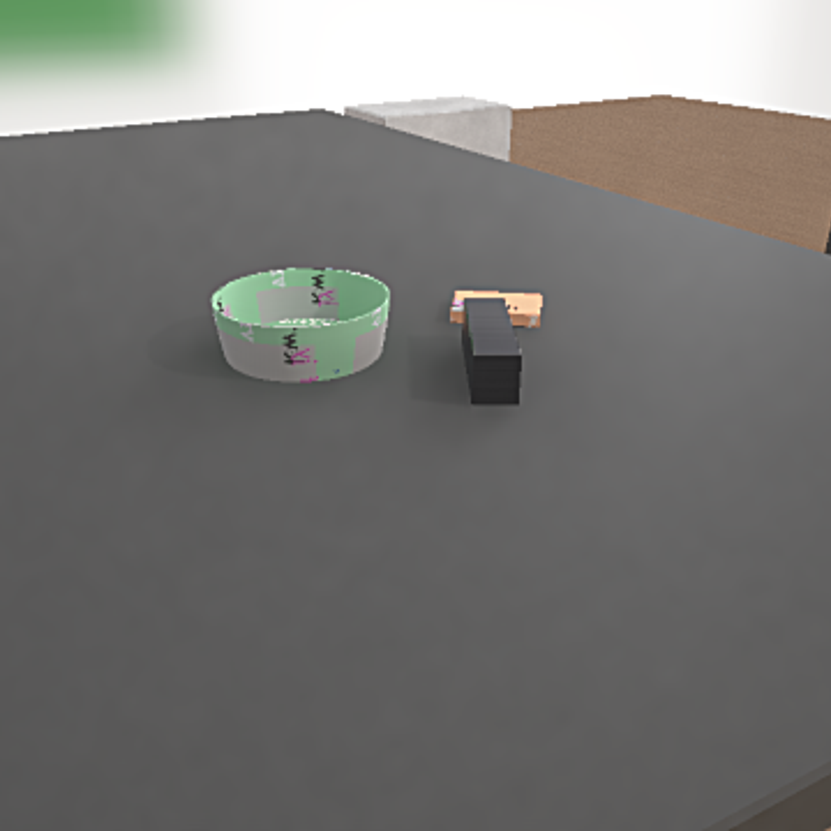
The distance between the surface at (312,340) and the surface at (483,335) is 0.086 m.
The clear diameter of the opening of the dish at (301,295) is 0.095 m.
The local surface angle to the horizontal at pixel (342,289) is 83°.
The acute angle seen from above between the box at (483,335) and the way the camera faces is 1°.
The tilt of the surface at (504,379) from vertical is 0°.
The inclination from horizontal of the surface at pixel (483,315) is 0°.
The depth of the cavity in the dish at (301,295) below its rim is 0.030 m.
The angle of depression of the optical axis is 27°.
